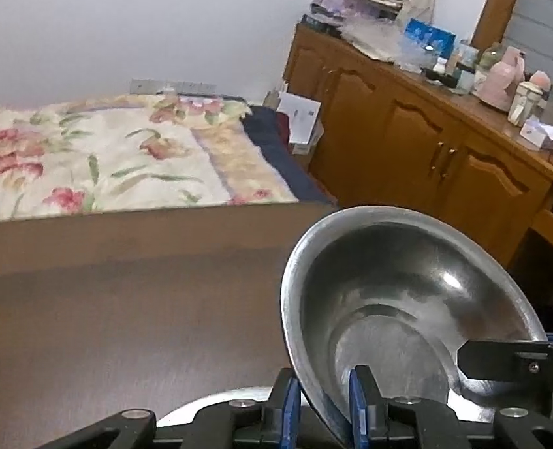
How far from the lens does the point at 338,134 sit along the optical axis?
1941 mm

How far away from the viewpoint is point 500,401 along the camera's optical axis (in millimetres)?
181

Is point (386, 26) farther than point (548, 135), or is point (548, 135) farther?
point (386, 26)

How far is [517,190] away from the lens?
1215 mm

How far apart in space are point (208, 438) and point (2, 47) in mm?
2083

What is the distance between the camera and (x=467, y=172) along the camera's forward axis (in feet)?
4.47

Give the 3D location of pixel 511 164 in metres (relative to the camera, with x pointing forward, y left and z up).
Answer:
(1.234, -0.643, 0.179)

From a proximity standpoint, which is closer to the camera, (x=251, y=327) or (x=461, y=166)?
(x=251, y=327)

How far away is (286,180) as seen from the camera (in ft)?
3.98

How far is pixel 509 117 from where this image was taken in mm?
1416

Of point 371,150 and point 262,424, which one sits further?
point 371,150

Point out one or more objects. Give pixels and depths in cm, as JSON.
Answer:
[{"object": "floral quilt", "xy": [31, 153], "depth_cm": 102.0}, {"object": "dark wooden table", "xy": [31, 336], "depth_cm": 28.7}, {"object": "steel bowl", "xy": [403, 298], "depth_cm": 21.2}]

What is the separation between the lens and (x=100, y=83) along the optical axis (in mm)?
1963

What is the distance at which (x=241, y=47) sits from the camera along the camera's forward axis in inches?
85.08

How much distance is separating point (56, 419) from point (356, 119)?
1729 millimetres

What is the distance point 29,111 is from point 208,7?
3.441 feet

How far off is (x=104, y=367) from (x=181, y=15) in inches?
77.65

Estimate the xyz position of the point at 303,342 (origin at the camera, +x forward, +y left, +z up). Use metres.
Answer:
(0.152, -0.008, -0.037)
